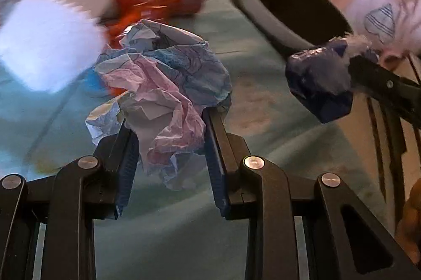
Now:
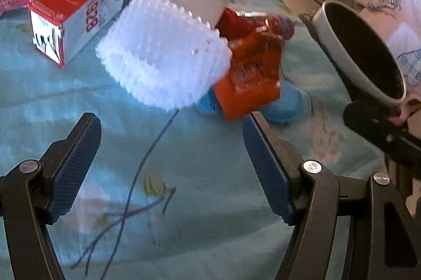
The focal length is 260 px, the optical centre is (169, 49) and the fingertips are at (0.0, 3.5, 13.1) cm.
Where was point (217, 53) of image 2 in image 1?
[83, 33]
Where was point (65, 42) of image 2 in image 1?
out of view
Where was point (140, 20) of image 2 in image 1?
[19, 17]
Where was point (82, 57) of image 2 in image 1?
out of view
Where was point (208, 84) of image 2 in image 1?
[82, 65]
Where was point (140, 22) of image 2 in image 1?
[19, 19]
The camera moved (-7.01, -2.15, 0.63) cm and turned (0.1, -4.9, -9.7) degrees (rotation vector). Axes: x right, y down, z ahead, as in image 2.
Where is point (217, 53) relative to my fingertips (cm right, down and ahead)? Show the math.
Same point in image 1: (83, 33)
Lens distortion: small
Corrected for the turn = (83, 33) rotated by (-0.1, 4.9, 9.7) degrees = (111, 22)
Parallax in x = 111 − 217 = -106 px
Pixels from centre = 111 − 169 = -58 px
Depth = (focal length × move right − pixels from centre × move ahead) / parallax = (260 × (-7.01) − (-58) × 0.63) / (-106) = (-1822.6 − (-36.54)) / (-106) = -1786.06 / (-106) = 16.8 cm
Right of the camera = (x − centre x) × depth / focal length = (217 − 169) × 16.8 / 260 = 3.1 cm
Down from the camera = (y − centre y) × depth / focal length = (53 − 49) × 16.8 / 260 = 0.3 cm
Offset = (right, down, depth) − fingertips = (3.1, 0.3, 16.8) − (0.0, 3.5, 13.1) = (3.1, -3.2, 3.7) cm
Between the fingers? no
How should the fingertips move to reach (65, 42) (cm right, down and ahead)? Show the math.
Same point in image 1: out of view, so can't triangulate
Depth by eye ≈ 16.4 cm
Right of the camera ≈ -7.0 cm
Down from the camera ≈ -0.4 cm
Offset = (right, down, depth) − fingertips = (-7.0, -0.4, 16.4) − (0.0, 3.5, 13.1) = (-7.0, -3.9, 3.3) cm
Between the fingers? no
